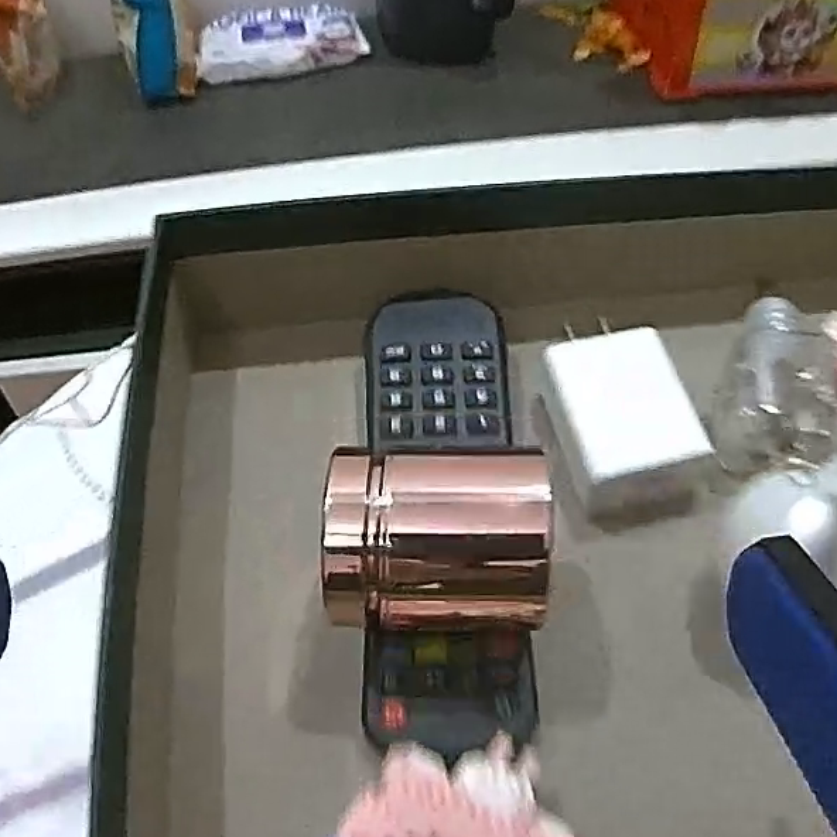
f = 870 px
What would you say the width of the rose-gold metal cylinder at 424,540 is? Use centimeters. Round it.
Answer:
5
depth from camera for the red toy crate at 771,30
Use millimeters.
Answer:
863
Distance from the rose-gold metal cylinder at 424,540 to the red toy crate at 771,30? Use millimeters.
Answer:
876
